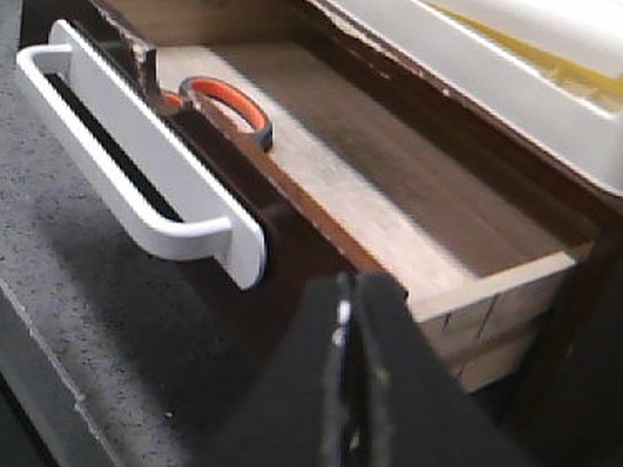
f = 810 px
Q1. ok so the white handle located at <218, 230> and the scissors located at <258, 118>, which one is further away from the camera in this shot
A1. the scissors

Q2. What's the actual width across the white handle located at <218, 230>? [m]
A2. 0.038 m

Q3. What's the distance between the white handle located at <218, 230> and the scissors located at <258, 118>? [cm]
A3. 16.5 cm

